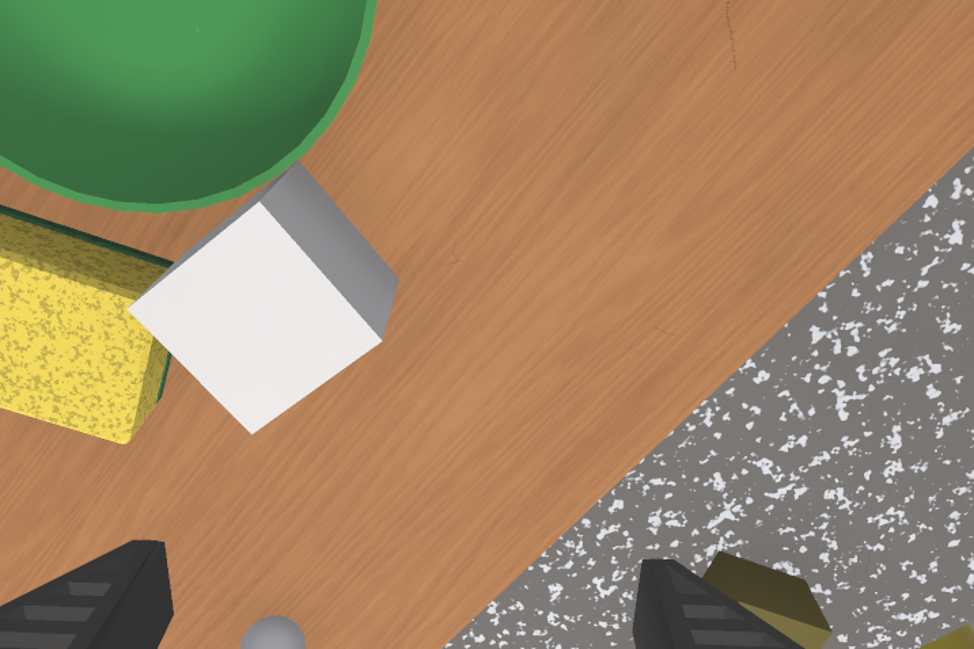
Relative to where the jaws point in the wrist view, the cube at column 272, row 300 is 0.010 m up.
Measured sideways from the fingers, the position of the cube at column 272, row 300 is 0.048 m to the left.
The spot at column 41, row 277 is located 0.184 m from the end effector's fingertips.
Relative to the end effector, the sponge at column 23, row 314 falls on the left.
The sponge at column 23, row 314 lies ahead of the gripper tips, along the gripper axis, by 0.133 m.
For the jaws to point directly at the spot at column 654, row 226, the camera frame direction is up.
